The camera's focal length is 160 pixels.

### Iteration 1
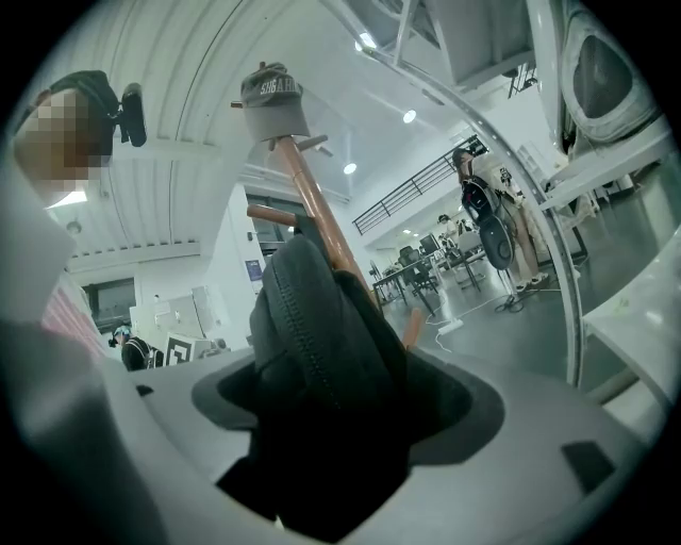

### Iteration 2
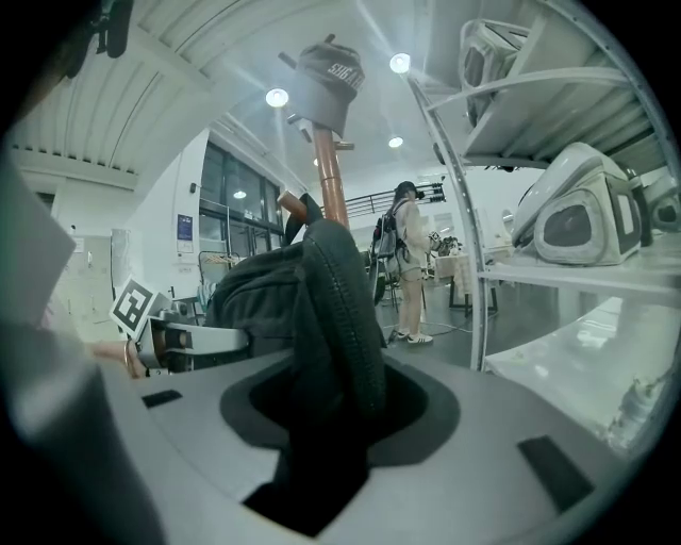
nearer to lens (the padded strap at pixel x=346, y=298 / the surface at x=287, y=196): The padded strap at pixel x=346, y=298
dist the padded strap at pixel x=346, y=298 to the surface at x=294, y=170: 6.14 m
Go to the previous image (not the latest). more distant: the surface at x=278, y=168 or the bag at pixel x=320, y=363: The surface at x=278, y=168
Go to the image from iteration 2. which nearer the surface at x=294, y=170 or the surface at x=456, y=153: The surface at x=456, y=153
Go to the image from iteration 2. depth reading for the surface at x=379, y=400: 0.07 m
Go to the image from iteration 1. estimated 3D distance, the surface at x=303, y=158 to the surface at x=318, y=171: 5.42 m
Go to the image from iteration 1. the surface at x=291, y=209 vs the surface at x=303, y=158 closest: The surface at x=303, y=158
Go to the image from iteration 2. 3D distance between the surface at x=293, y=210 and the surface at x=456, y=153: 0.65 m
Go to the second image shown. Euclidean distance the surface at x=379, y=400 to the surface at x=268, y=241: 5.37 m
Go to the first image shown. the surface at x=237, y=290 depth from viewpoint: 2.57 m
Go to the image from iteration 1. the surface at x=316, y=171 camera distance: 4.67 m
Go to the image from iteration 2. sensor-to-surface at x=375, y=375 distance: 0.07 m
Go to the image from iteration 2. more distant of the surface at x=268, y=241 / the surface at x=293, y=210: The surface at x=268, y=241
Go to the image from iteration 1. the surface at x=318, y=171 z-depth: 4.71 m
